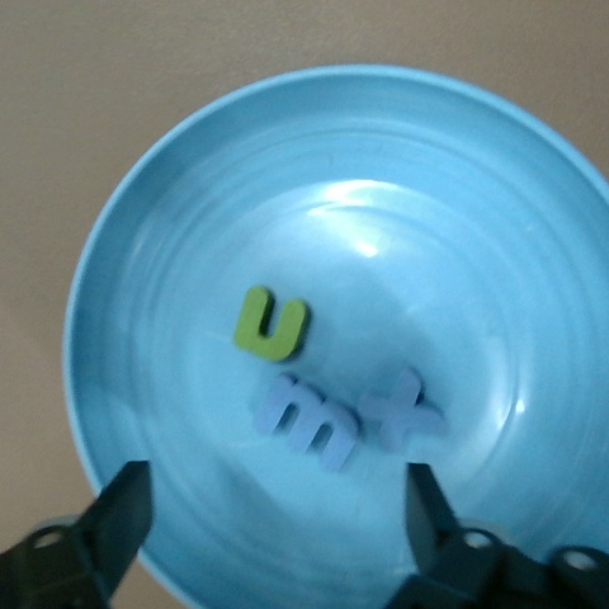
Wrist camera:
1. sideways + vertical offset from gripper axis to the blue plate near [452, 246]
Right 5.9 cm, up 8.3 cm
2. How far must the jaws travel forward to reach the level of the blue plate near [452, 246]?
Roughly 1.1 cm
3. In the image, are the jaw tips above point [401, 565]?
Yep
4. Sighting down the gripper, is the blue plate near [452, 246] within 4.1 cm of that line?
Nope
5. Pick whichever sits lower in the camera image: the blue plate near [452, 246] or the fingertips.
The fingertips
